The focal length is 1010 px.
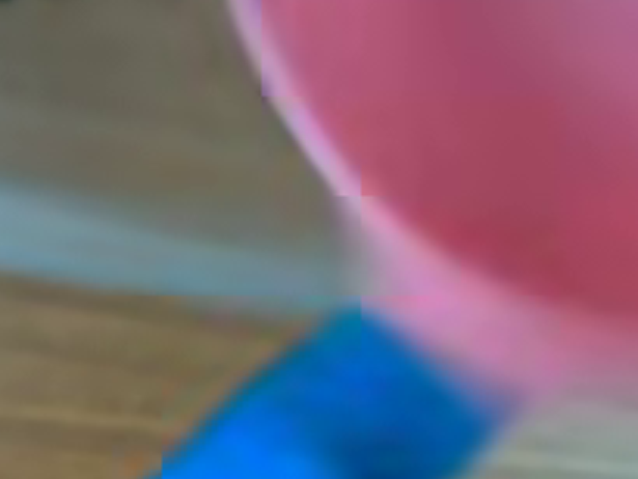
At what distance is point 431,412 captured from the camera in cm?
20.3

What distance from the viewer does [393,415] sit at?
0.20 m

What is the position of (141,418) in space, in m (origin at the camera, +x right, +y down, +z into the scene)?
(-0.035, 0.036, 0.203)

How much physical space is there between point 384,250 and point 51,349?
0.07 metres

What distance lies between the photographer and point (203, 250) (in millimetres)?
177

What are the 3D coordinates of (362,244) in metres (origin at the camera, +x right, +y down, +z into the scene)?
(0.008, 0.001, 0.177)

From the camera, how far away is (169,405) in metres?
0.20

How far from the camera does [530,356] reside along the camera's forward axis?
0.637ft

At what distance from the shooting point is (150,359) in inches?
7.59

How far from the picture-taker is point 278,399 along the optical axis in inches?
7.88

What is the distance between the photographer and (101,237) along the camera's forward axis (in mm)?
175

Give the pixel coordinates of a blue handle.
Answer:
(297, 461)
